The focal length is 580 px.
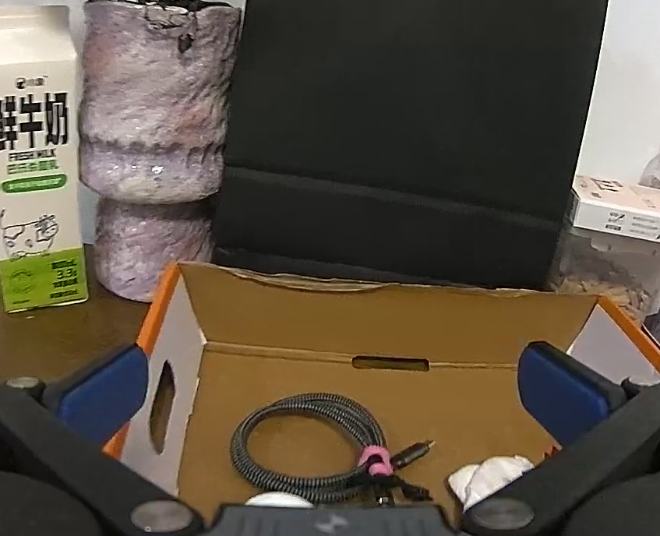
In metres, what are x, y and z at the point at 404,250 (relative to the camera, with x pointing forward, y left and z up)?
(0.426, -0.054, 0.013)

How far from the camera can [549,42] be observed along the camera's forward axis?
35.2cm

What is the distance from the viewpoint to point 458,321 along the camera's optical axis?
42.1cm

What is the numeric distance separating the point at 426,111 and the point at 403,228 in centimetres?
8.7

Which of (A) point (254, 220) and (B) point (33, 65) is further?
(A) point (254, 220)

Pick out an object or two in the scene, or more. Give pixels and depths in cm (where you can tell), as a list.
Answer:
- coiled grey braided cable [310, 437]
- orange-edged open cardboard box [392, 316]: 41.6 cm

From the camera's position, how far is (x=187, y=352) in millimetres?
373

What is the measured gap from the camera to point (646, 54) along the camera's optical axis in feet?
1.48

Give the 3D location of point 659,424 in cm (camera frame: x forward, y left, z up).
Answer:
(7.9, -5.2, -2.6)

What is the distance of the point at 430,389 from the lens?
1.347 ft

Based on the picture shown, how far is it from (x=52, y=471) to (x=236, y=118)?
357mm

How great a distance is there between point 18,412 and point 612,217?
39.4cm

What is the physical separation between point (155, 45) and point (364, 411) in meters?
0.28

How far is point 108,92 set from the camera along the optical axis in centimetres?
38.1

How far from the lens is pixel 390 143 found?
15.67 inches

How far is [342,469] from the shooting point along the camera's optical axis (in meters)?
0.33

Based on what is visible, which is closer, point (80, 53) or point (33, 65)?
point (33, 65)
